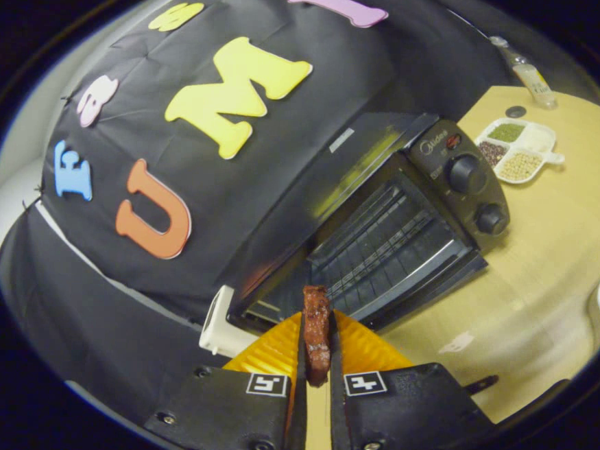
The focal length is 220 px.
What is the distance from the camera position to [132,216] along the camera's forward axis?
609 millimetres

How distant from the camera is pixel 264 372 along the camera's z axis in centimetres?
6.9

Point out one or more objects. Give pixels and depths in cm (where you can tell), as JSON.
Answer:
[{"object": "table", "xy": [532, 279]}, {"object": "white divided dish", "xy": [522, 148]}, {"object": "wire rack", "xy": [381, 244]}, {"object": "black toaster oven", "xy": [394, 204], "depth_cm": 36.9}, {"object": "clear bottle", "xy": [528, 73]}]

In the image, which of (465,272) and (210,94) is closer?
(465,272)

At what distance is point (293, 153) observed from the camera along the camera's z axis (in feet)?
1.76

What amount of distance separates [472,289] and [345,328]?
0.661ft

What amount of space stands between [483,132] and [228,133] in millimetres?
611

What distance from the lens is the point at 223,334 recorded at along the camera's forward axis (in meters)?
0.44

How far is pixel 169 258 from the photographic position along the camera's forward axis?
66.8 centimetres

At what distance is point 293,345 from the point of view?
9.4cm

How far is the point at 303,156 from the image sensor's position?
538 mm

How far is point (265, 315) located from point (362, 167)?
0.23 m

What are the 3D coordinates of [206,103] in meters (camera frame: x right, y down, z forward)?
(-0.267, -0.383, 0.479)

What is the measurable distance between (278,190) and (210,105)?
0.34 meters

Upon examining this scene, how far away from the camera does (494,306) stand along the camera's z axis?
0.15m

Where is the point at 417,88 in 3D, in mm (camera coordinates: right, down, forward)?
(310, -437, 425)

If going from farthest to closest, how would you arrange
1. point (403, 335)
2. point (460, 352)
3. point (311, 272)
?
point (311, 272)
point (403, 335)
point (460, 352)

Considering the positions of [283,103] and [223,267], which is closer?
[283,103]
